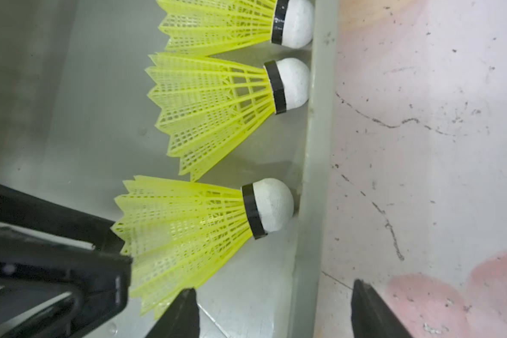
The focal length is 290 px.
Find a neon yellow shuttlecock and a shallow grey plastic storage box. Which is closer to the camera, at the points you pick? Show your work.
Neon yellow shuttlecock: at (186, 225), depth ≈ 13.6 cm
Shallow grey plastic storage box: at (34, 113), depth ≈ 22.4 cm
Compare the depths: 13.6 < 22.4
Closer to the camera: neon yellow shuttlecock
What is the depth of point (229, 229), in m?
0.139
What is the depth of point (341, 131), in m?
0.162
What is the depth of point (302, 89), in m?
0.149
